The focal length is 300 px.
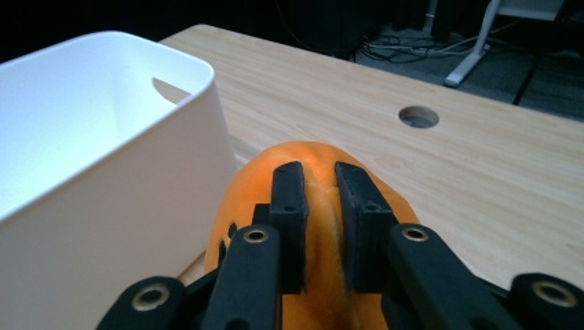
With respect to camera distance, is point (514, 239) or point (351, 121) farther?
point (351, 121)

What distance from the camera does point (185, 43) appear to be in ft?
1.975

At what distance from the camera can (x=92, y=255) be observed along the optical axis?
0.561 feet

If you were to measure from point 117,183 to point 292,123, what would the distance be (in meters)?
0.262

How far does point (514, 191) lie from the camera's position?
0.298m

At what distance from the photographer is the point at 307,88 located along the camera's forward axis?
45.1 cm

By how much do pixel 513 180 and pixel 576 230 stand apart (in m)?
0.064

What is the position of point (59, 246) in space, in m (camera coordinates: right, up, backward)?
(-0.118, -0.042, -0.152)

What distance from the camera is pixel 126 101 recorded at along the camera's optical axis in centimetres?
30.8

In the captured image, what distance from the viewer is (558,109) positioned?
138.8cm

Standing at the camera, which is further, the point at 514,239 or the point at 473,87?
the point at 473,87

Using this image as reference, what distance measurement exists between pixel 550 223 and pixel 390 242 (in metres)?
0.296

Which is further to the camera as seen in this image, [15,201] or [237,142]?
[237,142]

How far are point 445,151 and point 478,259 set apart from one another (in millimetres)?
132

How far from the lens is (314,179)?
103 millimetres

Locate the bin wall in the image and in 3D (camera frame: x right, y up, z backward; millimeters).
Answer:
[138,200], at (-92, -21, -180)

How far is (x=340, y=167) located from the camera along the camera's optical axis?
0.345 feet

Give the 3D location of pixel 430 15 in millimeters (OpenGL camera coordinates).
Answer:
(922, 992, -1958)
